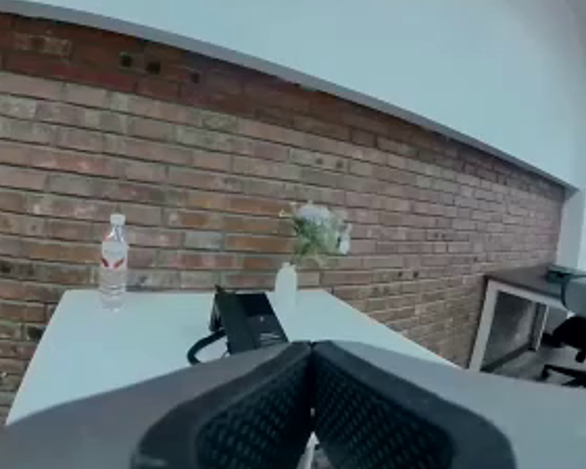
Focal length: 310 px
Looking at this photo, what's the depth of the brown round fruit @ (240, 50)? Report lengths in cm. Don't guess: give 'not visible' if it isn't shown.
not visible
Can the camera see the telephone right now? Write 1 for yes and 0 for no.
1
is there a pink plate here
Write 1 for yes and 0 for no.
0
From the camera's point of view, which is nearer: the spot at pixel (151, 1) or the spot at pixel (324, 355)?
the spot at pixel (324, 355)
